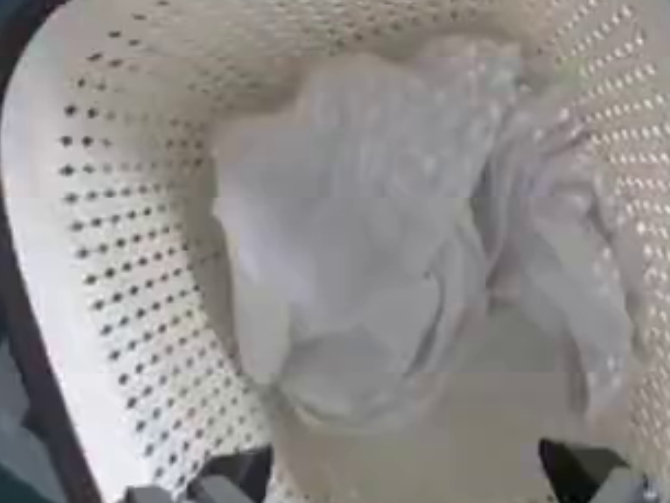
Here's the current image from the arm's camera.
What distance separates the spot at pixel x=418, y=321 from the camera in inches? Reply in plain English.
The distance between the lens and the spot at pixel x=418, y=321 is 11.8 in.

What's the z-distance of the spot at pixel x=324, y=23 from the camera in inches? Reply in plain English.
The depth of the spot at pixel x=324, y=23 is 11.2 in.

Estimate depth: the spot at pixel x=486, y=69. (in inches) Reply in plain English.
The camera is separated from the spot at pixel x=486, y=69 by 11.4 in.

